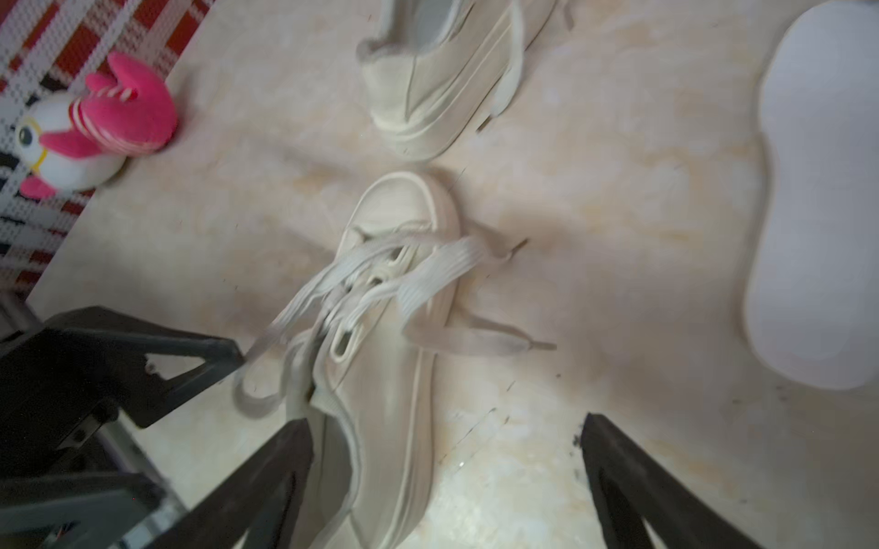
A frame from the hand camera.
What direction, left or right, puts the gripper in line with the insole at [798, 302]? right
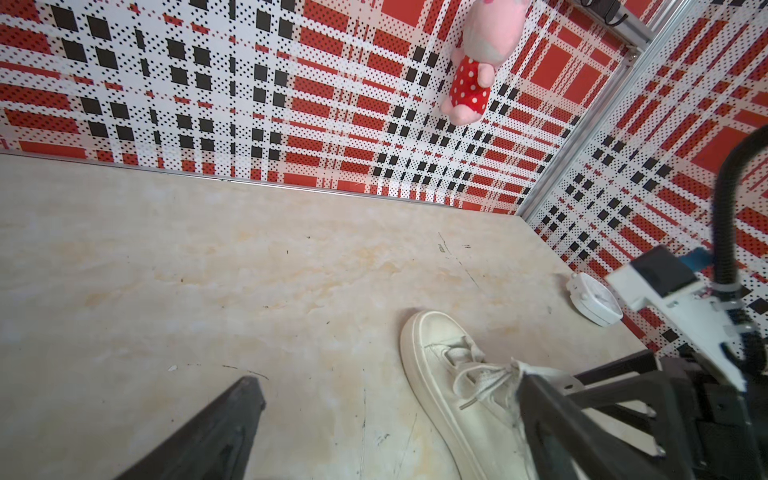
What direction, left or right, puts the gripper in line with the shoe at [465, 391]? right
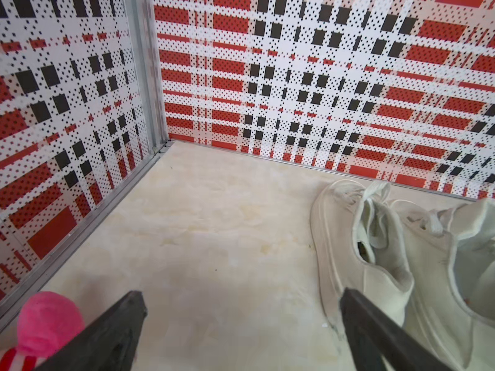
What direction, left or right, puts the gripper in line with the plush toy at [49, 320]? left
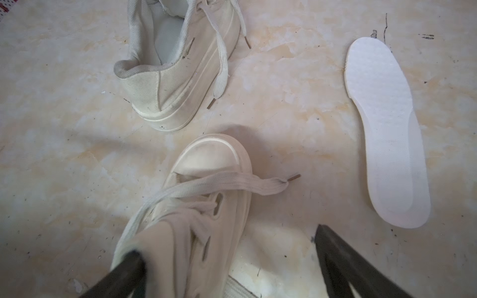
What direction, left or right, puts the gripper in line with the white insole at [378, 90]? right
